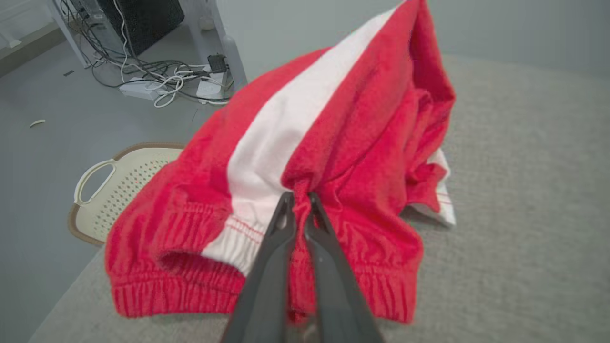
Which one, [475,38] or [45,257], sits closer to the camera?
[475,38]

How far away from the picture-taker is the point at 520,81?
0.196 meters

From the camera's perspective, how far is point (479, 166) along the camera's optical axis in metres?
0.140

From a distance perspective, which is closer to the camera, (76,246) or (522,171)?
(522,171)

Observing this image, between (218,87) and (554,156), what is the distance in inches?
41.82

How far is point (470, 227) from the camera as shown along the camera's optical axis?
0.117 metres

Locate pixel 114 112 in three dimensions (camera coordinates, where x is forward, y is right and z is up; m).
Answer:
(1.019, -0.839, 0.236)

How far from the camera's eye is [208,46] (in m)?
1.250

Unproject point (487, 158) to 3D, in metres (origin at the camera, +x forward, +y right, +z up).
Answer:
(0.143, 0.114, 0.004)

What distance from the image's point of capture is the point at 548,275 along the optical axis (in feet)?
0.322

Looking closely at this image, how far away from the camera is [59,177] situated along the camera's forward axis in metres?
0.801

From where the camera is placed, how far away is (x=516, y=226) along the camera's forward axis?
0.114m

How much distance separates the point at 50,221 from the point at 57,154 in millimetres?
346

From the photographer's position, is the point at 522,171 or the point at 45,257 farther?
the point at 45,257

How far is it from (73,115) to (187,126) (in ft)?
2.117

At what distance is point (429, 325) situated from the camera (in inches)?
3.72

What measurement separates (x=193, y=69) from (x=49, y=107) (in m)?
0.761

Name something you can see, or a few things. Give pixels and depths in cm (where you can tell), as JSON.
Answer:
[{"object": "garment", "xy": [334, 143]}, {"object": "power strip", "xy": [141, 89], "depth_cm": 107.5}, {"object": "cream perforated basket", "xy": [109, 190], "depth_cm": 53.6}]
